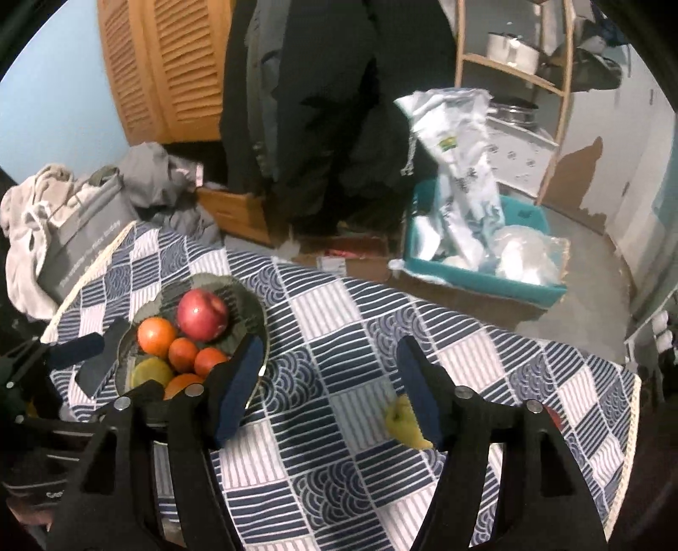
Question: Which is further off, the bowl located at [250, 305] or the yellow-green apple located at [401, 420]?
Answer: the bowl

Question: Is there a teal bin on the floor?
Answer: Yes, there is a teal bin on the floor behind the table.

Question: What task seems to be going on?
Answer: Picking up and sorting fruit.

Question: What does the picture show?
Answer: Black robot grippers reach over a table with a patterned blue and white cloth and some fruit, with dark clothes, a teal bin and shelves in the background.

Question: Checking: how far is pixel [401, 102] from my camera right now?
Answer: ~347 millimeters

